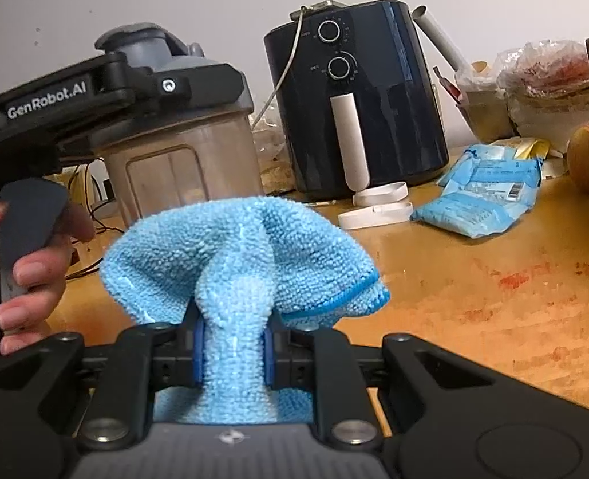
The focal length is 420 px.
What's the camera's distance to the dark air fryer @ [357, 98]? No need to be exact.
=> It's about 61 cm away.
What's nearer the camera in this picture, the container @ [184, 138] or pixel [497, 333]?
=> The container @ [184, 138], it seems.
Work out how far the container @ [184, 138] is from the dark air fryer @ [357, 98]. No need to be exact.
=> Estimated: 47 cm.
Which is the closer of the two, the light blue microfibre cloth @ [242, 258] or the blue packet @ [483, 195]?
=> The light blue microfibre cloth, it seems.
